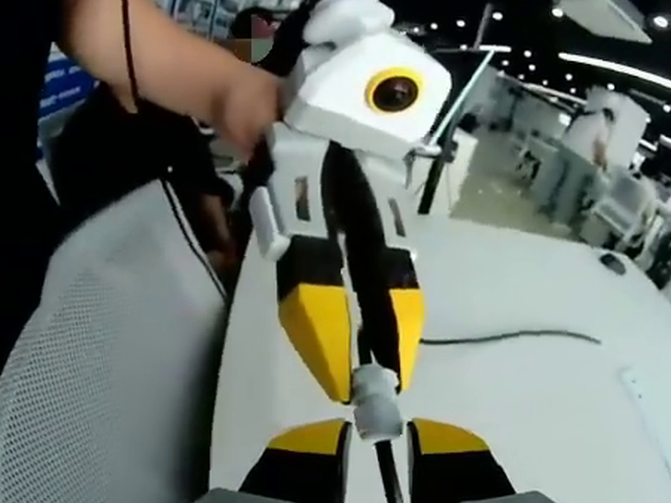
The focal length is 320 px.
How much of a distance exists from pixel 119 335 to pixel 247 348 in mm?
139

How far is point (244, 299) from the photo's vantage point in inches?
14.76

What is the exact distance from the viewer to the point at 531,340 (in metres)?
0.38

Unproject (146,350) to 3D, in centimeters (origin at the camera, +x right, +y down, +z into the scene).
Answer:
(-17.8, 8.8, 24.4)

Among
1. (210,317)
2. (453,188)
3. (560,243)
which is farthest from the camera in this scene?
(453,188)

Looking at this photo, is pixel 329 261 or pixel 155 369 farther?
pixel 155 369

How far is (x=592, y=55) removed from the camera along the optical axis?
2923 mm

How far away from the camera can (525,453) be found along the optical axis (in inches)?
9.21

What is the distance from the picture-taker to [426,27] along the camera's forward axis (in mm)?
3691

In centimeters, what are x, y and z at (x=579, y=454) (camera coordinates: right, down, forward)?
(27.5, 23.2, 22.1)

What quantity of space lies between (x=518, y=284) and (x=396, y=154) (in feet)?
1.50

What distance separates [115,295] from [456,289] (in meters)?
0.45

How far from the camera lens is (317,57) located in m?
0.12

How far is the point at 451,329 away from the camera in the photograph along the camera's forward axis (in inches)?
15.10

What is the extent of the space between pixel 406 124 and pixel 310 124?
0.153 ft

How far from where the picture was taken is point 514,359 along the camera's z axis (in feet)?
1.14

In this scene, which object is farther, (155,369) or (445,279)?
(445,279)
